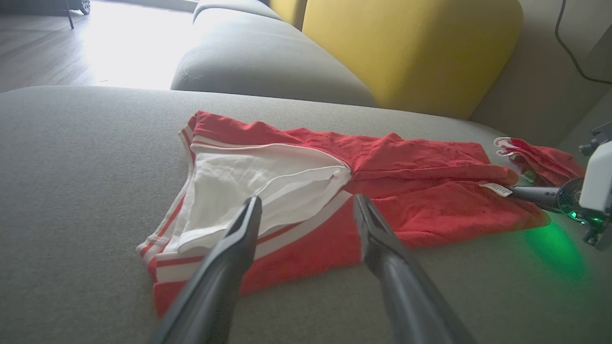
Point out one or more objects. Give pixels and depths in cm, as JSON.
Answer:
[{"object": "yellow cushion", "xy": [410, 47], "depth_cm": 60.9}, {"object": "garment", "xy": [406, 205], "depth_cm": 24.3}]

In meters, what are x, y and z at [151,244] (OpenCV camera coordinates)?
(-0.105, 0.056, 0.157)

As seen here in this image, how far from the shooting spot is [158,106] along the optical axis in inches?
12.32

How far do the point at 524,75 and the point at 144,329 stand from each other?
914 mm

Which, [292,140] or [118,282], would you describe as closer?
[118,282]

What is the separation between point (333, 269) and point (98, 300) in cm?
15.5

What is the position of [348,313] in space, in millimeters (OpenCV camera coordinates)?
(31, 105, 162)

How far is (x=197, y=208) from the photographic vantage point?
176 millimetres

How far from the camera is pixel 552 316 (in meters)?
0.202

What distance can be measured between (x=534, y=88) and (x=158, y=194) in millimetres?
866

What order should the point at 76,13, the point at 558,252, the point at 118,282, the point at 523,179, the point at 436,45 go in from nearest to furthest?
the point at 118,282 → the point at 558,252 → the point at 523,179 → the point at 436,45 → the point at 76,13

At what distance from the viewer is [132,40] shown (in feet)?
5.161

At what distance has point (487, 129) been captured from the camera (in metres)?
0.571

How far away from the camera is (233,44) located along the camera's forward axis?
0.686 m

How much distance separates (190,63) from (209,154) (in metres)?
0.458

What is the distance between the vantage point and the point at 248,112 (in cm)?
34.4

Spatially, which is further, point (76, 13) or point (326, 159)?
point (76, 13)

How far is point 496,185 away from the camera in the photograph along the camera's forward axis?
29.3 centimetres
